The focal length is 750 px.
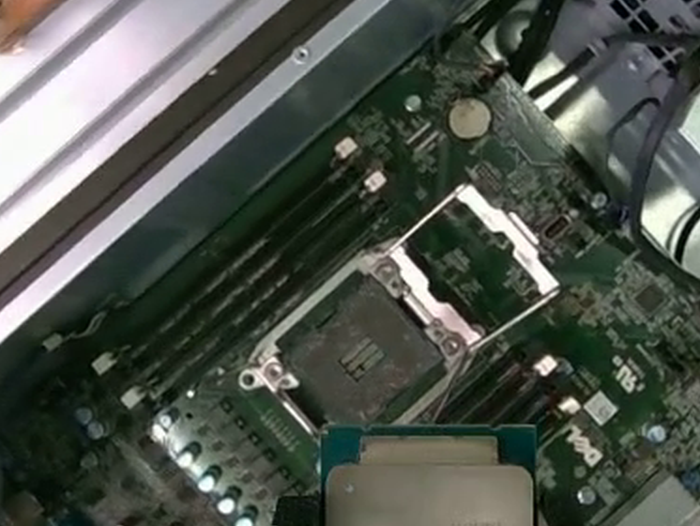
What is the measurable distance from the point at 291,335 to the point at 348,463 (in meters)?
0.20

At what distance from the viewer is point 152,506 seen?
358 mm

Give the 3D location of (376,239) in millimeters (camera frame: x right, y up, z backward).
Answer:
(13, 11, -355)

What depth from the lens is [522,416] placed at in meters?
0.35

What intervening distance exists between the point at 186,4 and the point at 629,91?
230 mm

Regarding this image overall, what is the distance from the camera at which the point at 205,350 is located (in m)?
0.36

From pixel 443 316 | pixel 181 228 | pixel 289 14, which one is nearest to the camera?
pixel 289 14

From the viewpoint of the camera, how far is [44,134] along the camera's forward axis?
382mm

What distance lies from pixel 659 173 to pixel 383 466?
274 mm

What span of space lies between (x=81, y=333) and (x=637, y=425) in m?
0.26

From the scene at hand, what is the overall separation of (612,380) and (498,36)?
0.18 metres

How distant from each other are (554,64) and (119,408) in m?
0.27

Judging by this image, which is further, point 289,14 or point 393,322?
point 393,322

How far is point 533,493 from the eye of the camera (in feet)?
0.50

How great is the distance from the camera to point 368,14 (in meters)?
0.21

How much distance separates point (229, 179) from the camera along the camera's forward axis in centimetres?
30.2

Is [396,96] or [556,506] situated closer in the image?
[556,506]

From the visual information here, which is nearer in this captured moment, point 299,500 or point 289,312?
point 299,500

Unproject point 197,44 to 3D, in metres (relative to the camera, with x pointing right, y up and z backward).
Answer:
(-0.077, 0.112, -0.379)

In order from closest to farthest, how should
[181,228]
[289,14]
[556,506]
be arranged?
1. [556,506]
2. [289,14]
3. [181,228]

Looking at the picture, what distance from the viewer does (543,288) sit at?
0.31 m

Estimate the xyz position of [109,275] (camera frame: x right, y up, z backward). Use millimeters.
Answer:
(-94, -5, -299)

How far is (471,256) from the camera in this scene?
13.96 inches
